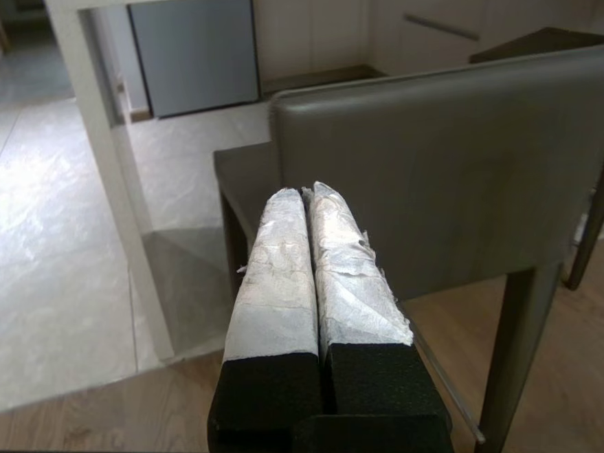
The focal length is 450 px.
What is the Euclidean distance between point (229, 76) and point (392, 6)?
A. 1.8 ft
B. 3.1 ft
B.
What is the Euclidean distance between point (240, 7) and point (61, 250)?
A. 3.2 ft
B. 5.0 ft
B.
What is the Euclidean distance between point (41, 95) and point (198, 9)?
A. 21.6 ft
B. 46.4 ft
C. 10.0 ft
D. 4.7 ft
D.
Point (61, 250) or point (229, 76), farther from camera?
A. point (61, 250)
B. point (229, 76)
B.
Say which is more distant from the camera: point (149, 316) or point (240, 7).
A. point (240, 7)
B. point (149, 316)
A.
